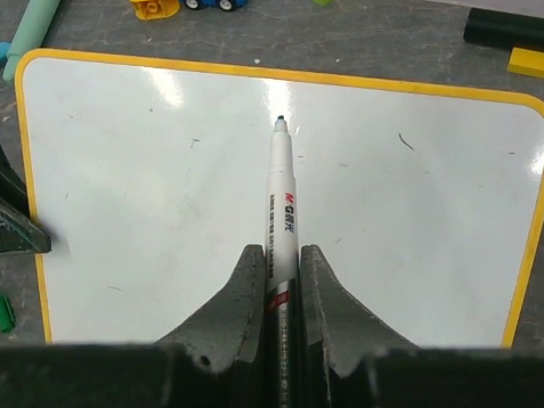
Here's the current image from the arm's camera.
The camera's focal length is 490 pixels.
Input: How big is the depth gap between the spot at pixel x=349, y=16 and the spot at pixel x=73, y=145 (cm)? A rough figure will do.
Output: With the spot at pixel x=73, y=145 set to zero depth, the spot at pixel x=349, y=16 sits at 27 cm.
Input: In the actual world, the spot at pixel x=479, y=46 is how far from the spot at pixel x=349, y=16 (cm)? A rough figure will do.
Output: Between the spot at pixel x=479, y=46 and the spot at pixel x=349, y=16, the distance is 16 cm.
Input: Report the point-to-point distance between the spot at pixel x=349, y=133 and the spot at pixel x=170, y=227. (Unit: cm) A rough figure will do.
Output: The segment joining the spot at pixel x=349, y=133 and the spot at pixel x=170, y=227 has a length of 14 cm.
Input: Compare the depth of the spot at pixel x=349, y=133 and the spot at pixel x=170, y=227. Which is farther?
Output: As for the spot at pixel x=349, y=133 and the spot at pixel x=170, y=227, the farther away is the spot at pixel x=170, y=227.
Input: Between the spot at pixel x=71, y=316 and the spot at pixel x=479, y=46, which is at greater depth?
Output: Of the spot at pixel x=71, y=316 and the spot at pixel x=479, y=46, the more distant from the viewpoint is the spot at pixel x=479, y=46.
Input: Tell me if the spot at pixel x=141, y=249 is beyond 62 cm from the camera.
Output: No
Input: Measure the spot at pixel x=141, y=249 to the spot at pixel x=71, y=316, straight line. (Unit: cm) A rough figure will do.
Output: Measured point to point, the spot at pixel x=141, y=249 and the spot at pixel x=71, y=316 are 9 cm apart.
